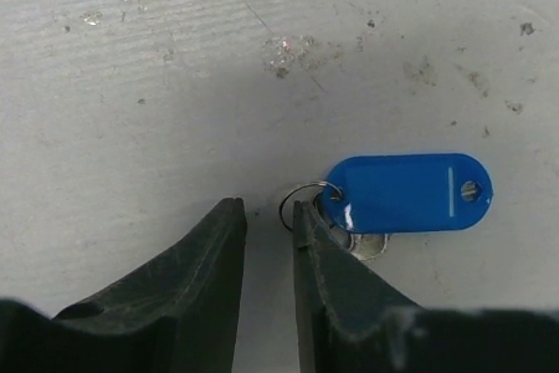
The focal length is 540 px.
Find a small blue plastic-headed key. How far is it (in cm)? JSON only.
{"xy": [415, 192], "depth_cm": 14.9}
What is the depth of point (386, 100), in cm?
15.1
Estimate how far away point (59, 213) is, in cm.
14.7
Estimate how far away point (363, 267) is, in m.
0.095
